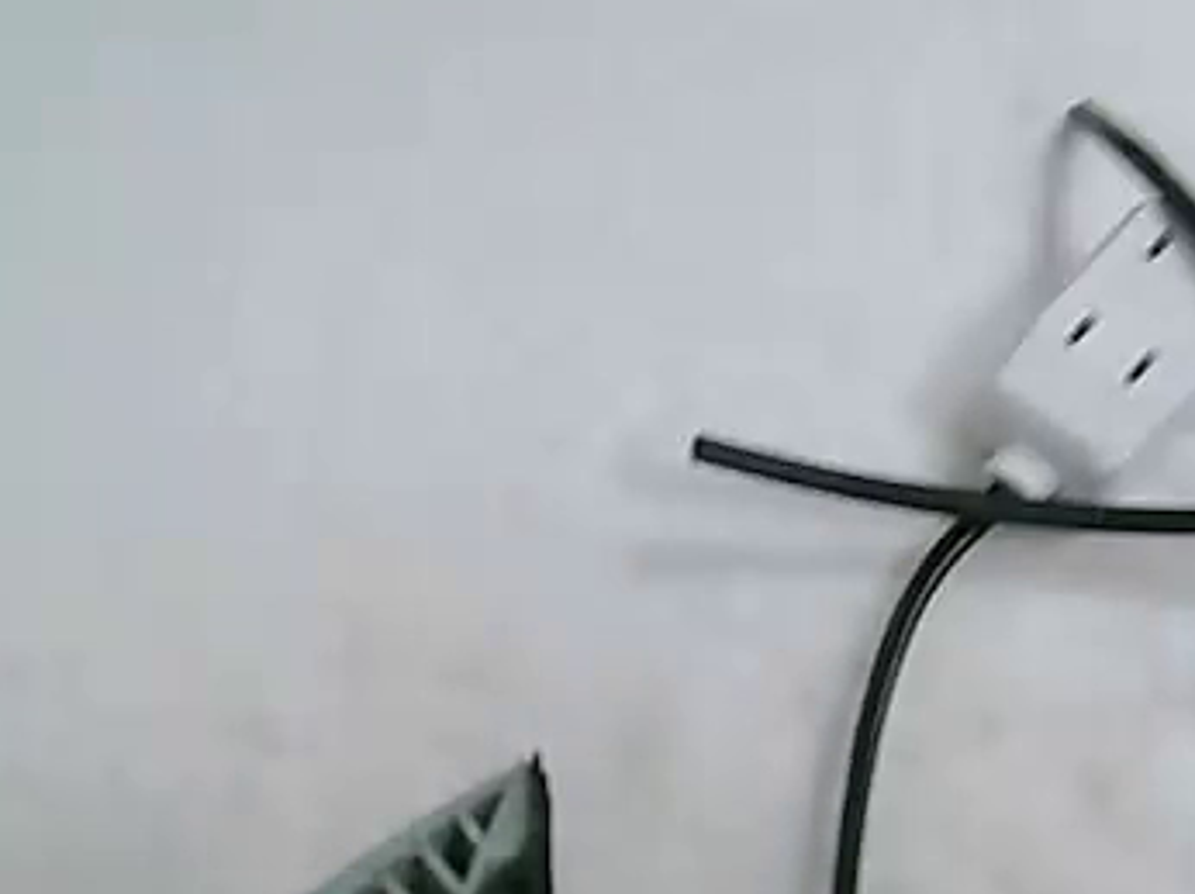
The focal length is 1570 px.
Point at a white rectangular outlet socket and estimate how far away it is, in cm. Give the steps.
Location: (1127, 346)
Opposite edges: (1058, 299), (1175, 417)
Size in pixels = sqrt((1175 - 1058)^2 + (417 - 299)^2) = 166 px
True size: about 2.5 cm
Depth = focal length * true size / size in pixels = 1570 * 2.5 / 166 = 23.6 cm
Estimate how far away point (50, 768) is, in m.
0.231
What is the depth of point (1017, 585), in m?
0.232
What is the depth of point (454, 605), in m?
0.237
